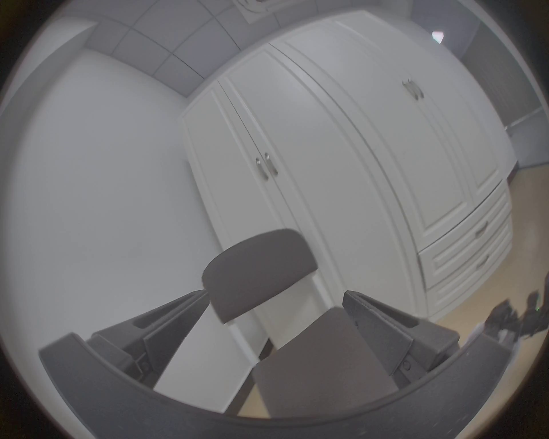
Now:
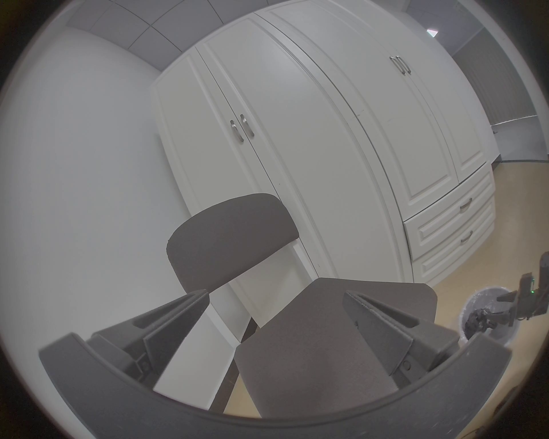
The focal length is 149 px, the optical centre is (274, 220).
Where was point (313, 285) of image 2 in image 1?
[329, 313]
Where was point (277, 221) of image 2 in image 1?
[298, 255]
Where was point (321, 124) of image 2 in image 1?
[339, 162]
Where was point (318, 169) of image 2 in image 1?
[336, 206]
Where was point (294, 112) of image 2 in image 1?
[314, 151]
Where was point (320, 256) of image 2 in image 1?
[337, 285]
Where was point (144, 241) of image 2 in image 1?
[175, 262]
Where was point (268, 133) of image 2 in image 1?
[290, 172]
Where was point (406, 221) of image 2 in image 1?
[420, 252]
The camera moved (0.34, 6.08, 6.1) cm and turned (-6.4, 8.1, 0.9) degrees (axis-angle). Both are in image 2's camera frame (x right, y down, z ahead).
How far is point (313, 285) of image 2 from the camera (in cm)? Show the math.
Match in image 1: (329, 313)
Lens distortion: too large to triangulate
Depth ≈ 45.2 cm
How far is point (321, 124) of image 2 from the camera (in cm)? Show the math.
Match in image 1: (339, 162)
Lens distortion: too large to triangulate
Depth ≈ 46.4 cm
